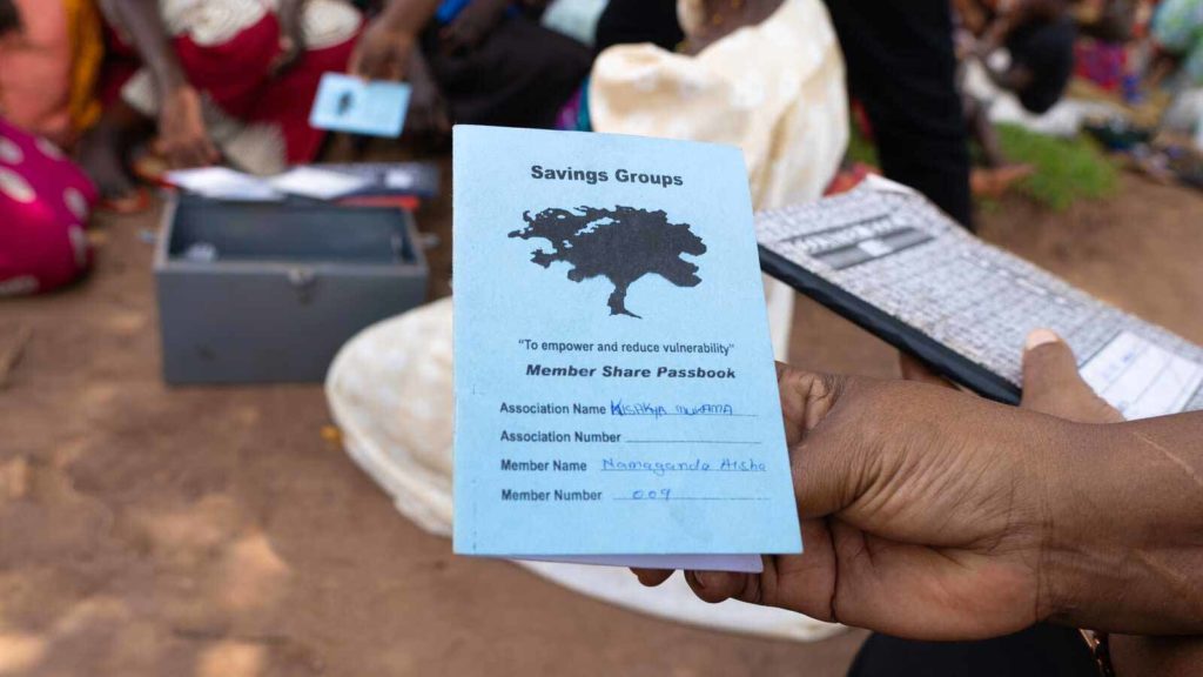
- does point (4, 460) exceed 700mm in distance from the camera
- yes
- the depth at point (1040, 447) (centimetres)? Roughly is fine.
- About 77cm from the camera.
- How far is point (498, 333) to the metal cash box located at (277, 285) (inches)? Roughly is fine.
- My estimate is 29in.
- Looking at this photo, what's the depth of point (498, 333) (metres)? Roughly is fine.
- 0.75m, roughly.
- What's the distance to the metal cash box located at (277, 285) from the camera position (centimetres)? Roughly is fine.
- Roughly 141cm.
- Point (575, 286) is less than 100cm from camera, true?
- yes
